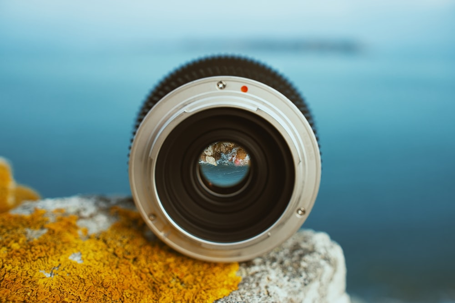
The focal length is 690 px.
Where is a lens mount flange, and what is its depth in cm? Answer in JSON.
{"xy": [230, 103], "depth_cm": 21.8}
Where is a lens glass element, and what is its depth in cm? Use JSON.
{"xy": [224, 164], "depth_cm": 22.7}
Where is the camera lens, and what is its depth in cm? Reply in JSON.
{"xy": [224, 160], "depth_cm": 22.7}
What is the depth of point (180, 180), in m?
0.231
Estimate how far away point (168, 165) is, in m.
0.229
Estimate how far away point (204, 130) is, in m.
0.226
